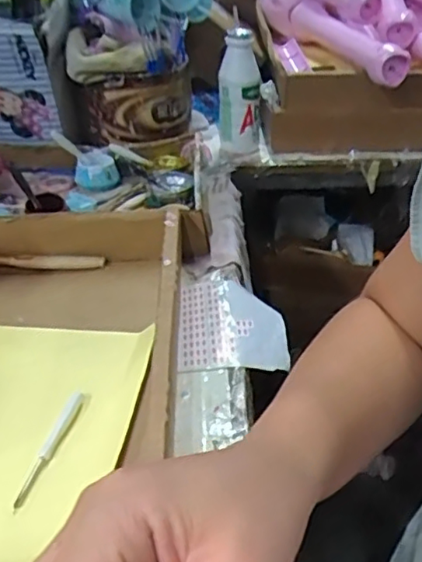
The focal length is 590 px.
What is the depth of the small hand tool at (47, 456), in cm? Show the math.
Edges: (83, 393), (13, 506)
Physical span parallel to the image plane: about 8.4 cm
Span in pixels = sqrt((83 - 13)^2 + (506 - 393)^2) = 133 px
Distance = focal length * physical span / span in pixels = 590 * 8.4 / 133 = 37.3 cm
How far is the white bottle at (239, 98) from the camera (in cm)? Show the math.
Edges: (239, 26), (239, 155)
Physical span parallel to the image plane: about 16.0 cm
Span in pixels = 155 - 26 = 129 px
Distance = focal length * physical span / span in pixels = 590 * 16.0 / 129 = 73.2 cm
